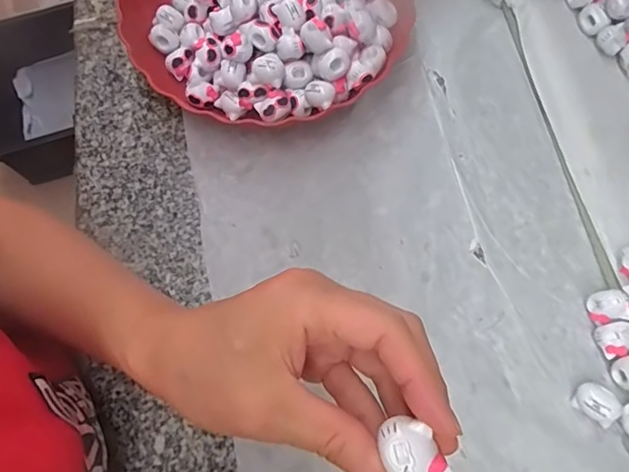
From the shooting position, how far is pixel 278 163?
16.19 inches

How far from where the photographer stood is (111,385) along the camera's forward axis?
36.1cm

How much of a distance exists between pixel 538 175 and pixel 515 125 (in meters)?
0.046

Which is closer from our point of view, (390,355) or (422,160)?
(390,355)

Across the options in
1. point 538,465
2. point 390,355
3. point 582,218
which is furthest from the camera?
point 582,218

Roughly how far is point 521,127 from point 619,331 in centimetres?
17.2

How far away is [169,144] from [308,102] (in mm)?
126

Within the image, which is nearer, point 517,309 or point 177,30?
point 517,309

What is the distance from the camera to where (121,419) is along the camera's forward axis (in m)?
0.355

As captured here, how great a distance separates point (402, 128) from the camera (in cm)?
41.8

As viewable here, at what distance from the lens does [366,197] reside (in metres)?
0.402

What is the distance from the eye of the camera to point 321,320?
19.1cm

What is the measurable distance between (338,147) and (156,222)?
162mm

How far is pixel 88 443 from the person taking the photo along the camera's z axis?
26.9 centimetres

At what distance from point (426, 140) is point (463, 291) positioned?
0.126m

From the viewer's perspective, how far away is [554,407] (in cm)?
36.0

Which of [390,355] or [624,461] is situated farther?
[624,461]

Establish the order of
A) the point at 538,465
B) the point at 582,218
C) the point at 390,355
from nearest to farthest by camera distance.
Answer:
the point at 390,355 < the point at 538,465 < the point at 582,218

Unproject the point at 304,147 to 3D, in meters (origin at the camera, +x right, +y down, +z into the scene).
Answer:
(-0.009, -0.075, 0.416)

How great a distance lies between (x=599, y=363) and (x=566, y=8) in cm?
29.6

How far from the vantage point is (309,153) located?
415mm

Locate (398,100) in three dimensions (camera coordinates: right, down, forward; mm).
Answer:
(72, -118, 428)

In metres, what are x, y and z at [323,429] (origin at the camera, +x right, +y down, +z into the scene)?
(0.003, 0.071, 0.193)
